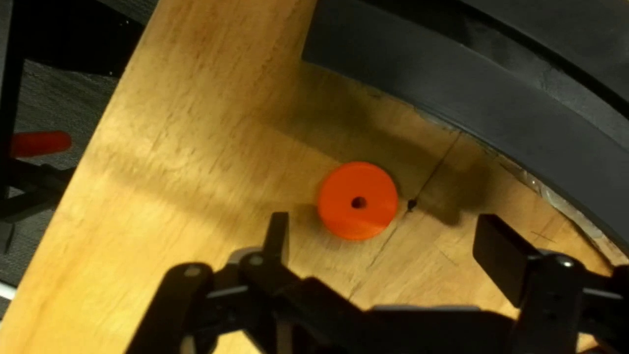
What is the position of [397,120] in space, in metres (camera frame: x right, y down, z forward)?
(0.038, -0.028, 0.168)

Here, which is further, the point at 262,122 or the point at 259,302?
the point at 262,122

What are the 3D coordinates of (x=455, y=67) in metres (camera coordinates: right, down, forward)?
(0.051, -0.041, 0.132)

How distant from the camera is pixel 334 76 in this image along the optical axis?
0.16m

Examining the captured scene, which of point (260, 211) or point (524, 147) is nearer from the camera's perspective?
point (524, 147)

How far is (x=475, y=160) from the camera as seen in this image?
0.577 feet

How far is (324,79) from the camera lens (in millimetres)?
162

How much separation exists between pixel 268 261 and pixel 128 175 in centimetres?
9.0

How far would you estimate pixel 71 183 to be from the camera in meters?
0.16

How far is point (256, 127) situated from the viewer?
0.16 metres

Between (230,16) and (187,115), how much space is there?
46 mm

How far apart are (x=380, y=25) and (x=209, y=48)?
0.07 metres

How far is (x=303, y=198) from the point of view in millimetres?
173

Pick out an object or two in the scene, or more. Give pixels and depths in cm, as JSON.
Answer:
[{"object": "orange coin", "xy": [357, 216], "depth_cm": 16.7}, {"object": "curved black track", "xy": [456, 93], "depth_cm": 13.4}]

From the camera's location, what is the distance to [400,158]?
173mm

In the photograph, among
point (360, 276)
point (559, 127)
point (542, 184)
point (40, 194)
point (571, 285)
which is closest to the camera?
point (571, 285)

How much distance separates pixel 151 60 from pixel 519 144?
0.505ft

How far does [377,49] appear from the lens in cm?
13.1
